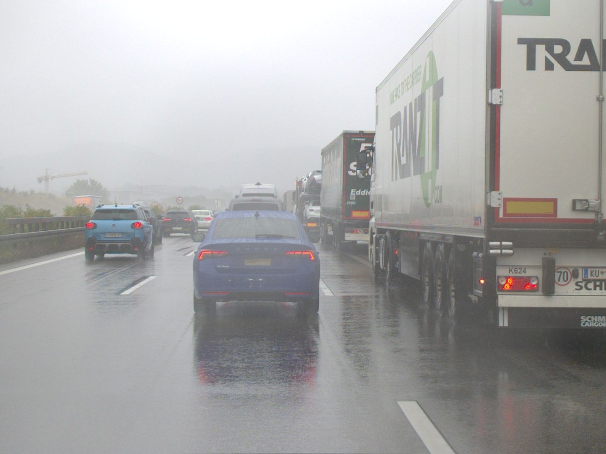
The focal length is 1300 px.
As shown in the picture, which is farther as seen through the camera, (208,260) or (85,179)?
(85,179)

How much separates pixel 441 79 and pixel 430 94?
8.2 inches

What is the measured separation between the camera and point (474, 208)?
43.5 feet

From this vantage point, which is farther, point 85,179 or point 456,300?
point 85,179

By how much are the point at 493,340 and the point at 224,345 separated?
4816 mm

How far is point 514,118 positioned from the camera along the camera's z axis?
1322 centimetres

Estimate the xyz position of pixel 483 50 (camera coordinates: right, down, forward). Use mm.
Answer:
(1825, -1784, 13166)

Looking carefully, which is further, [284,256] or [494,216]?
[284,256]

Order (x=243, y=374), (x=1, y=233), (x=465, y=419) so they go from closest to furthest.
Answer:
(x=465, y=419) < (x=243, y=374) < (x=1, y=233)

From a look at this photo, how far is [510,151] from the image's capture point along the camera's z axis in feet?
43.3

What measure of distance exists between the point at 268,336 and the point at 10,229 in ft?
51.7

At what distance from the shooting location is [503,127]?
520 inches

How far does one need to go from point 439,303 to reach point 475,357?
0.66m

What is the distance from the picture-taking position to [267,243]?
17.1 meters

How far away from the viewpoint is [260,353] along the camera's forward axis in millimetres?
16978

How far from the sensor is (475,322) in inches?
520

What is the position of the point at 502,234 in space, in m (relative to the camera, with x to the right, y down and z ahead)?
(2.03, 0.07, 13.24)

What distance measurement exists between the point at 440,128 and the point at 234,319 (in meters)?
4.86

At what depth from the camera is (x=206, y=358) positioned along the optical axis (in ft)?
55.9

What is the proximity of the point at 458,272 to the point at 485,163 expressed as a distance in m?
1.15

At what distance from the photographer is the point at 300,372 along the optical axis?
1703 cm

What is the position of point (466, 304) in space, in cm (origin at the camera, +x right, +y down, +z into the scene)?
(167, 79, 1327)

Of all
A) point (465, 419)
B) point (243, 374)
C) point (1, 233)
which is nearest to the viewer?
point (465, 419)
